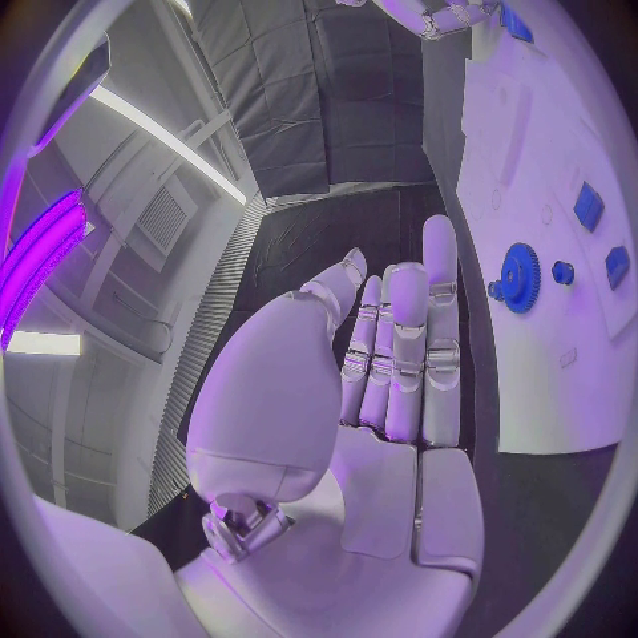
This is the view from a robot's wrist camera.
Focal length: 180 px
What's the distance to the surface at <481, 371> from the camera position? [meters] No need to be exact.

0.22 m.

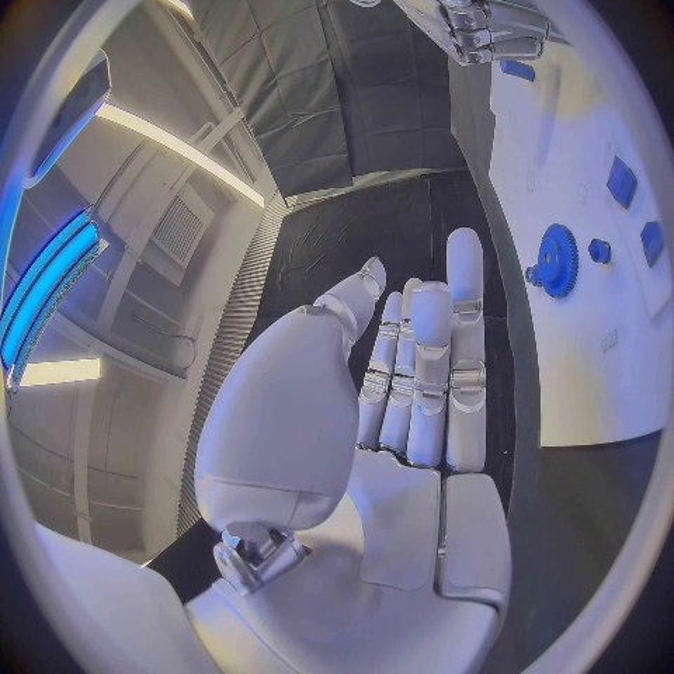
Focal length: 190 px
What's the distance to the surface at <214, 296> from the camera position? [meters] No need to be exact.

1.49 m.

